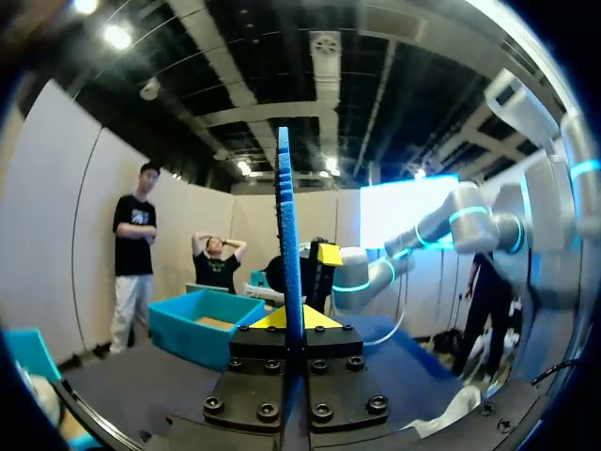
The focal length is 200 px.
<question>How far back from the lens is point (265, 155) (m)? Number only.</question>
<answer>5.51</answer>
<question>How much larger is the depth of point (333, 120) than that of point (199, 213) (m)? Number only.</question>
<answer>1.48</answer>
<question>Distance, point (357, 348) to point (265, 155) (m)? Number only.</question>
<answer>5.98</answer>
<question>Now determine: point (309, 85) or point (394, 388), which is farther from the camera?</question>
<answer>point (309, 85)</answer>
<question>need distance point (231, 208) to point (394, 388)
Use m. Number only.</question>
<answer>2.99</answer>
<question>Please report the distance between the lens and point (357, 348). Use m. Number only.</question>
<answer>0.06</answer>
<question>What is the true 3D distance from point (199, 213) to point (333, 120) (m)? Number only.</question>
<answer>3.45</answer>
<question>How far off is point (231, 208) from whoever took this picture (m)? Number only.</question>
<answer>2.94</answer>
